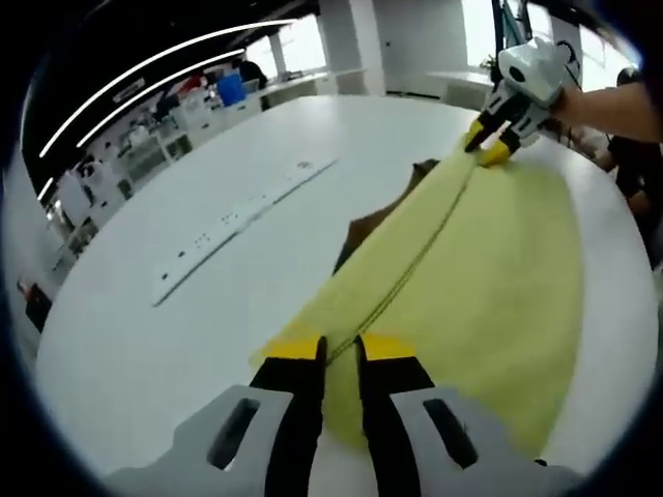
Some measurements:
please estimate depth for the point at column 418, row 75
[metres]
3.281 metres
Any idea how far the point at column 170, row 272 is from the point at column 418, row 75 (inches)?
194.9 inches
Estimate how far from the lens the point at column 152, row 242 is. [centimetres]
23.8 centimetres
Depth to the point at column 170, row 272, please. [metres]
0.188 metres
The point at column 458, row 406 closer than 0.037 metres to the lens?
Nope
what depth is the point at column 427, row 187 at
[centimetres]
18.8 centimetres
